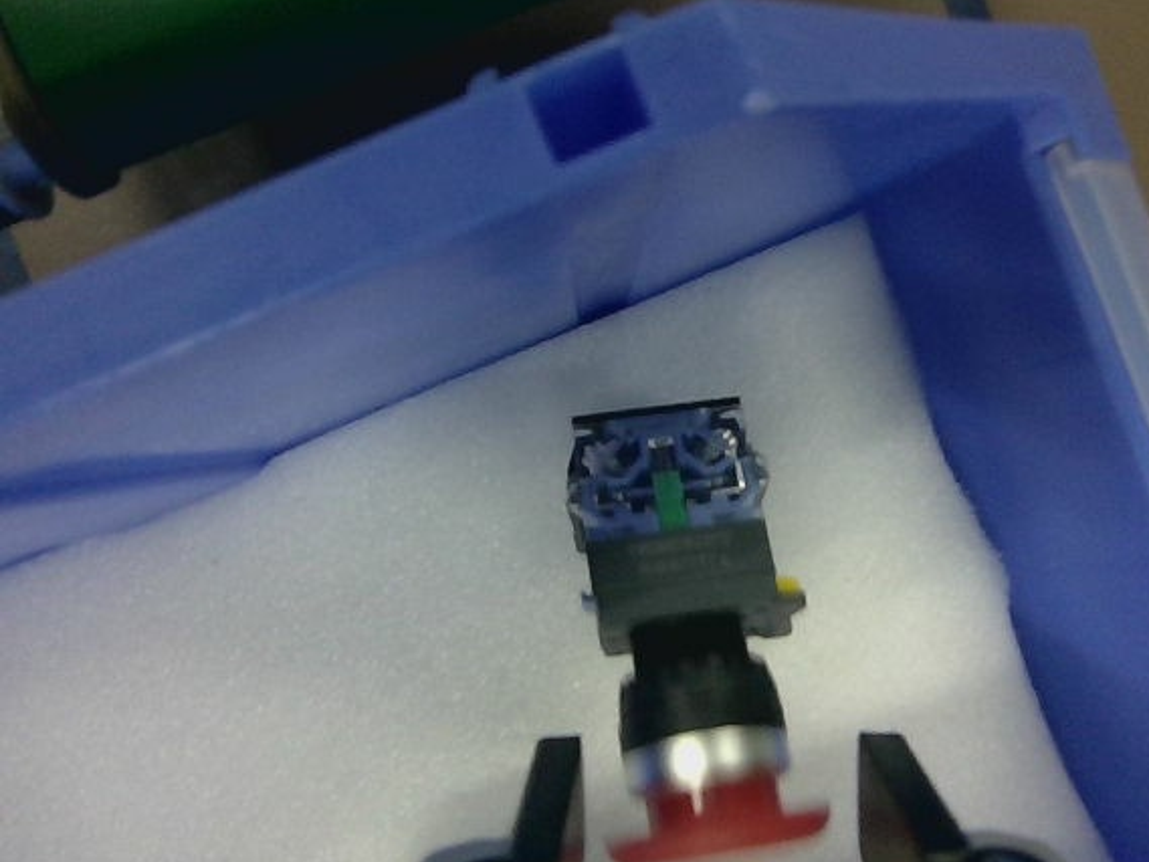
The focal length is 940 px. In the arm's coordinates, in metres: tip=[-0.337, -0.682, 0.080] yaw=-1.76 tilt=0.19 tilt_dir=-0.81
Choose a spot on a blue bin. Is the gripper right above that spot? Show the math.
Blue bin: at (719, 128)
Where the gripper would land: (719, 788)
Gap right in the image ≈ -0.011 m
Gap up in the image ≈ 0.088 m
Image right, in the arm's axes = (cos(yaw), sin(yaw)) = (cos(-1.76), sin(-1.76)) = (-0.188, -0.982)
Image up, in the arm's axes = (-sin(yaw), cos(yaw)) = (0.982, -0.188)
Move = gap right × image right + gap up × image up = -0.011 × (-0.188, -0.982) + 0.088 × (0.982, -0.188) = (0.088, -0.006) m
Target = tip + move = (-0.337, -0.682) + (0.088, -0.006) = (-0.249, -0.688) m
Length of the move = √(0.088² + (-0.006)²) = 0.088 m
Lined up (within 0.02 m)? 0.088 ≥ 0.02, so no
